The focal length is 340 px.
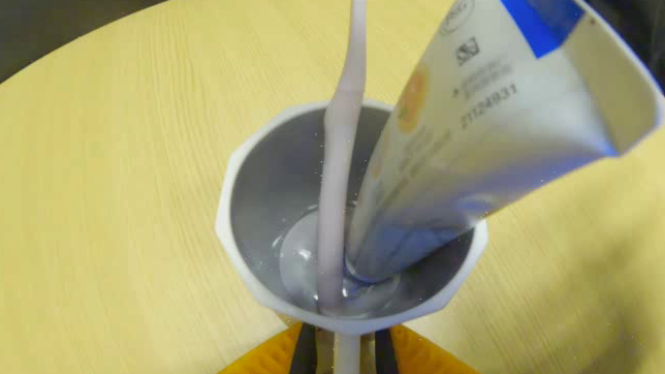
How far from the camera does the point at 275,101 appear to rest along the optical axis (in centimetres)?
22.3

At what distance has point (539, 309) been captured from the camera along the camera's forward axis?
15.8 centimetres

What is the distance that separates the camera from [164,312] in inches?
6.07

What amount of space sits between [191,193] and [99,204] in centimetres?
7.3

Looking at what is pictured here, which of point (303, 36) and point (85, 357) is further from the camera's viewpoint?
point (303, 36)

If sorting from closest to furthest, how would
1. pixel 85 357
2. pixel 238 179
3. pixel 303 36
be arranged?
pixel 238 179 → pixel 85 357 → pixel 303 36

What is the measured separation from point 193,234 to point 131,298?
0.060 metres

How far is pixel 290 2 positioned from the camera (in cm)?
29.1

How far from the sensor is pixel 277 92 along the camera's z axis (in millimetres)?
227

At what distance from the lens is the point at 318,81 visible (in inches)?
9.20

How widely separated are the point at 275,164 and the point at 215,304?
0.099m

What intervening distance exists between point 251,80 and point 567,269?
0.270 m

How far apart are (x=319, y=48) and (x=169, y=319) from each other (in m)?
0.248

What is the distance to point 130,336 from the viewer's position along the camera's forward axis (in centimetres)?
14.7

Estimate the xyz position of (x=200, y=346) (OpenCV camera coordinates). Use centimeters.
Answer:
(-7.0, 9.6, 14.7)

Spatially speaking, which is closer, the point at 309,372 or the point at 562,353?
the point at 309,372

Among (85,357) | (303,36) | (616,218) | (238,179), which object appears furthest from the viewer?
(303,36)

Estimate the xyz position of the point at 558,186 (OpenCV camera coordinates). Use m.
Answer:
(0.162, -0.002, 0.198)

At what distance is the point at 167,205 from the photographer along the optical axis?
7.23 inches

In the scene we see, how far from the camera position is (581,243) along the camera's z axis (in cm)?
17.9

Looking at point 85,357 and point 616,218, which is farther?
point 616,218

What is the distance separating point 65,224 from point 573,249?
13.80 inches

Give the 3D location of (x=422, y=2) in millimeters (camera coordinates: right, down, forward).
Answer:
(97, -229, 300)
